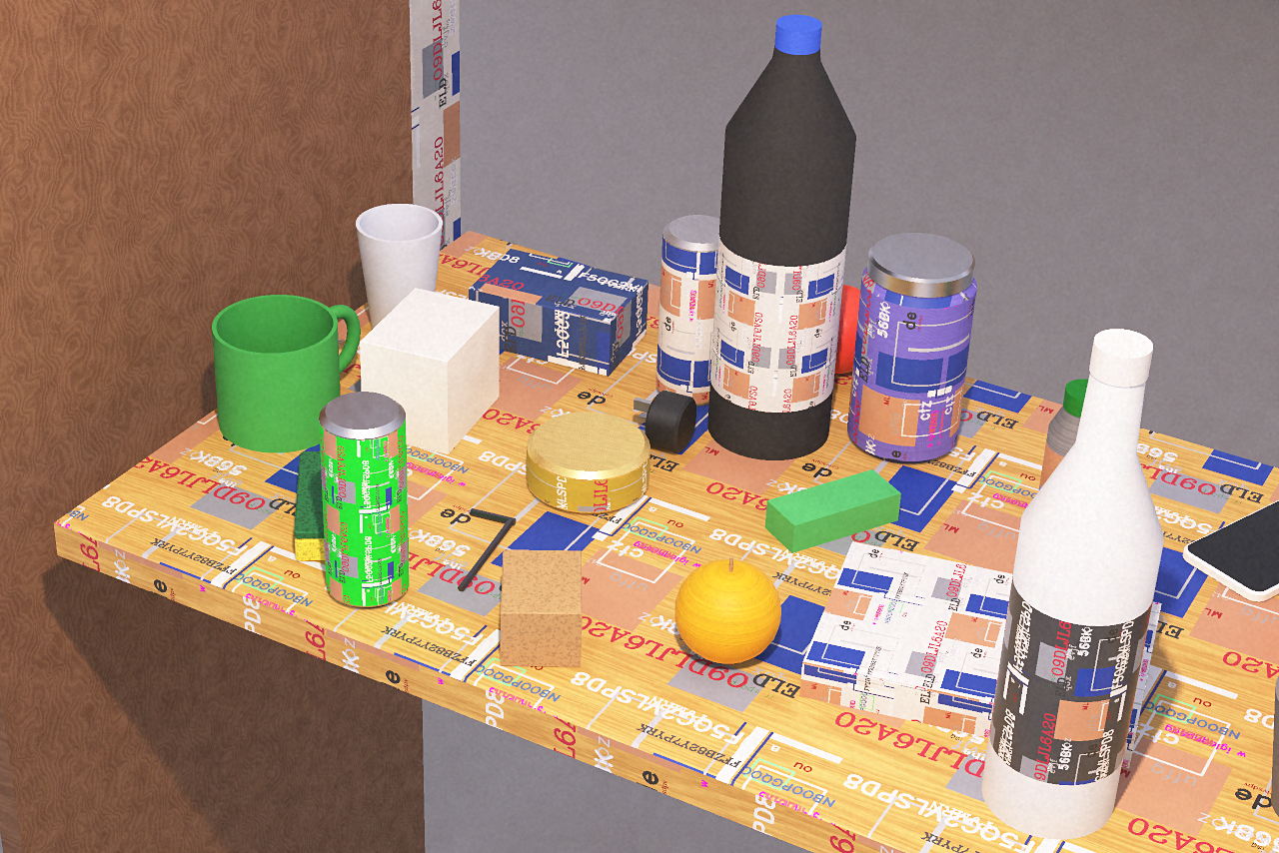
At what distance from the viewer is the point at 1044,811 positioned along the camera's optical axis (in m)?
1.286

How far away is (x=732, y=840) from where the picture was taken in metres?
2.439

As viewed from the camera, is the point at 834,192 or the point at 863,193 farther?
the point at 863,193

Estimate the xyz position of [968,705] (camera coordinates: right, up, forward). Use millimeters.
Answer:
(196, -166, 1363)

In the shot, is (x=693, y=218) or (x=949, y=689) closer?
(x=949, y=689)

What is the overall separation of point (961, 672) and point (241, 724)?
0.776 meters

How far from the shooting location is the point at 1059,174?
3.880 meters

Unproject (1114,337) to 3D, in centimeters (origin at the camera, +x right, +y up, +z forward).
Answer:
(24.3, 4.6, 117.4)

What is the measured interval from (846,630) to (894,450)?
0.772 feet

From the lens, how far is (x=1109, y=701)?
4.093 ft

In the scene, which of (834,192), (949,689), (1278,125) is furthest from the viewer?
(1278,125)

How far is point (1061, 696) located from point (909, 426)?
15.35 inches

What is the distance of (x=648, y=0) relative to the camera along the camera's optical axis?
4.492 metres

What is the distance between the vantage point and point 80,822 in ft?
5.801

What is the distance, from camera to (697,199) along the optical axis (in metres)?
3.749

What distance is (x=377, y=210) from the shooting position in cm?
174.0

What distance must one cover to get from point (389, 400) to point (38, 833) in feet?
1.752

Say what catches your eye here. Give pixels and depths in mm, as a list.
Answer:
- box [565,311]: 1701 mm
- bottle [1078,614]: 1214 mm
